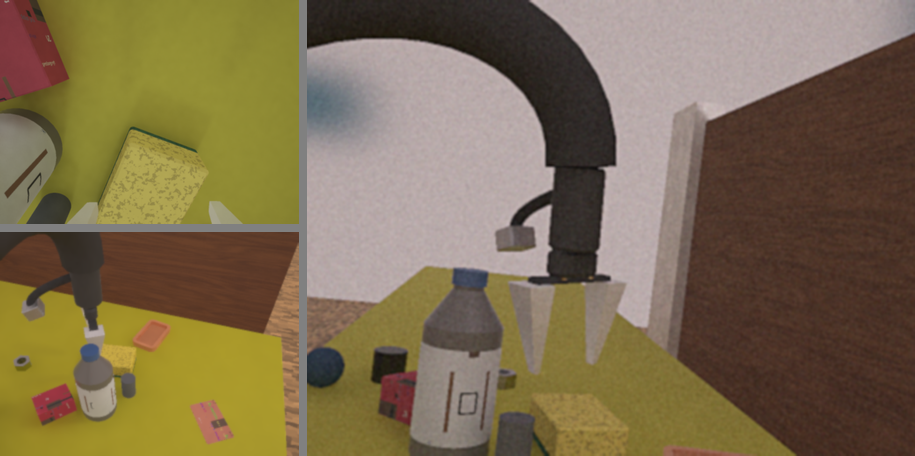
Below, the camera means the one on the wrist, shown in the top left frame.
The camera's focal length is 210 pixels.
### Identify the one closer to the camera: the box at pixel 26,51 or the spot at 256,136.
the box at pixel 26,51

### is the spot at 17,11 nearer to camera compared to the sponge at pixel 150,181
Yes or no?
yes

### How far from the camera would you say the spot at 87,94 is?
around 16.8 cm

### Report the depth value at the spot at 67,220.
around 20.3 cm

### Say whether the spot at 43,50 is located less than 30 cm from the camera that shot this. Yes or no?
yes

